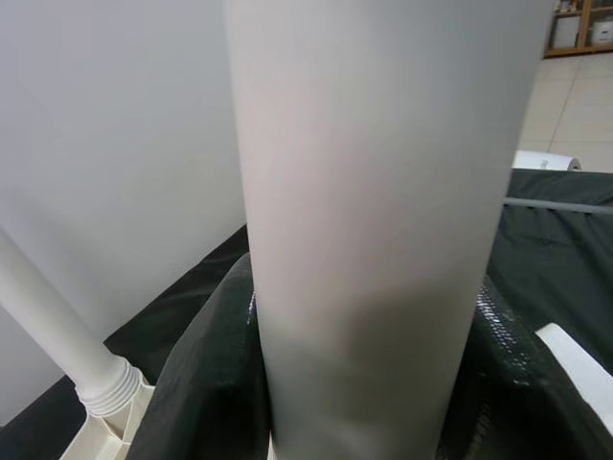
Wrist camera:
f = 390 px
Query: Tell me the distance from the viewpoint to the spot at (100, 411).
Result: around 0.338 m
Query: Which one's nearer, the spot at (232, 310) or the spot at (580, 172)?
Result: the spot at (232, 310)
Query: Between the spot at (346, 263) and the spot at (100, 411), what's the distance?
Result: around 0.377 m
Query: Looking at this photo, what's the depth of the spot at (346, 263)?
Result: around 0.052 m
